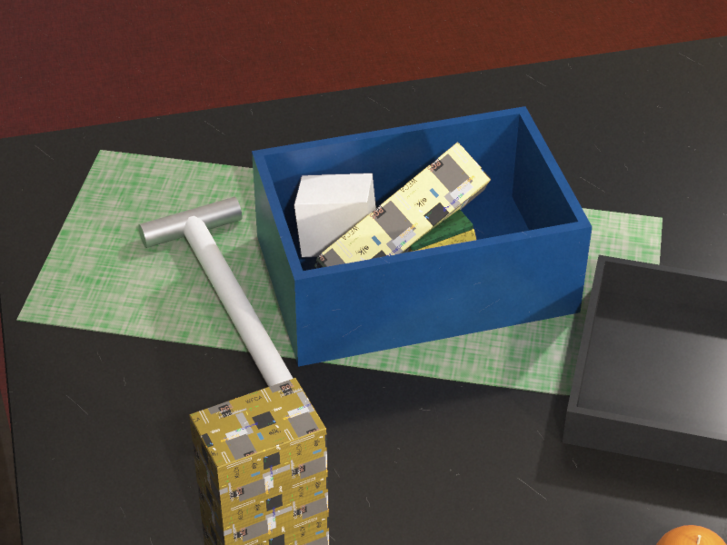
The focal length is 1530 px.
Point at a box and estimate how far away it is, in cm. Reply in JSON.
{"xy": [411, 210], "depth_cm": 153.3}
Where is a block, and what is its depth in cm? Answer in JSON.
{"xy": [331, 208], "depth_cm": 155.9}
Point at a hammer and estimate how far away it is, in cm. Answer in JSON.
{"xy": [220, 275], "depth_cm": 158.9}
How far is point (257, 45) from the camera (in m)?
3.216
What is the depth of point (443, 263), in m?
1.484
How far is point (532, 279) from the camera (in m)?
1.532
